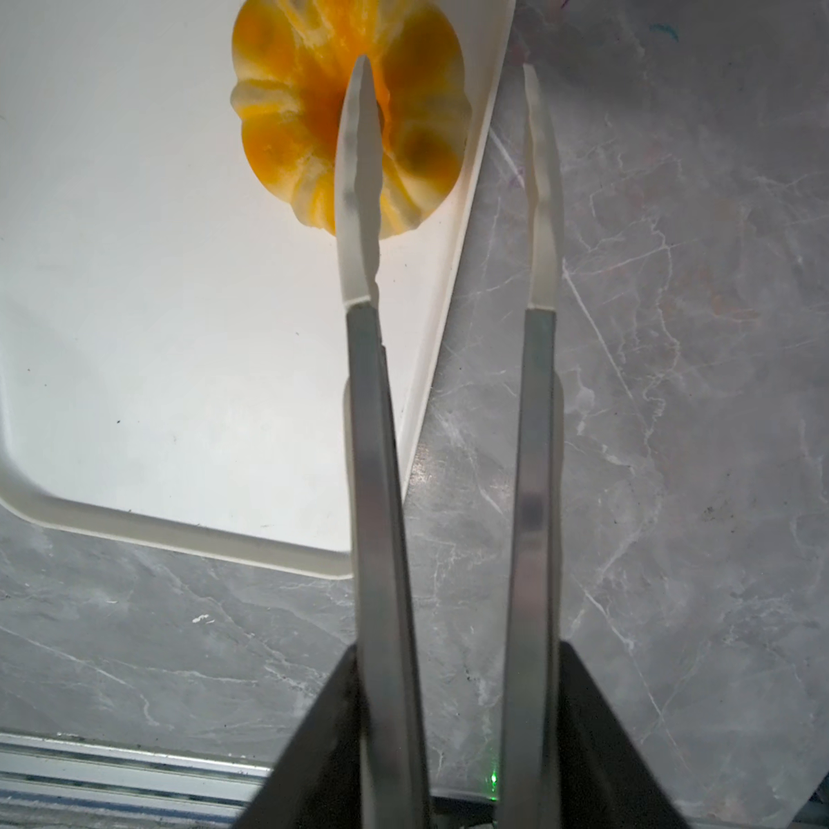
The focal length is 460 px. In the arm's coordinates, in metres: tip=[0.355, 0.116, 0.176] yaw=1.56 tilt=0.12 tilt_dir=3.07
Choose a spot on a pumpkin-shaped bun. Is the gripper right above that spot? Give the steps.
Pumpkin-shaped bun: at (299, 41)
Spot straight below the gripper: (449, 389)
Offset right in the picture ≈ -0.048 m
Offset up in the picture ≈ 0.130 m
Picture right, in the arm's axes = (cos(yaw), sin(yaw)) = (cos(1.56), sin(1.56)) = (0.011, 1.000)
Picture up, in the arm's axes = (-sin(yaw), cos(yaw)) = (-1.000, 0.011)
Move = offset right × picture right + offset up × picture up = -0.048 × (0.011, 1.000) + 0.130 × (-1.000, 0.011) = (-0.131, -0.047) m
New position = tip + move = (0.355, 0.116) + (-0.131, -0.047) = (0.224, 0.069) m
Length of the move = √((-0.131)² + (-0.047)²) = 0.139 m
Lined up (within 0.02 m)? 0.139 ≥ 0.02, so no
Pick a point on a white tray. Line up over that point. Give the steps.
White tray: at (147, 312)
Spot straight below the gripper: (449, 389)
Offset right in the picture ≈ -0.146 m
Offset up in the picture ≈ 0.039 m
Picture right, in the arm's axes = (cos(yaw), sin(yaw)) = (cos(1.56), sin(1.56)) = (0.011, 1.000)
Picture up, in the arm's axes = (-sin(yaw), cos(yaw)) = (-1.000, 0.011)
Move = offset right × picture right + offset up × picture up = -0.146 × (0.011, 1.000) + 0.039 × (-1.000, 0.011) = (-0.041, -0.146) m
New position = tip + move = (0.355, 0.116) + (-0.041, -0.146) = (0.314, -0.030) m
Length of the move = √((-0.041)² + (-0.146)²) = 0.152 m
Lined up already (within 0.02 m)? 0.152 ≥ 0.02, so no
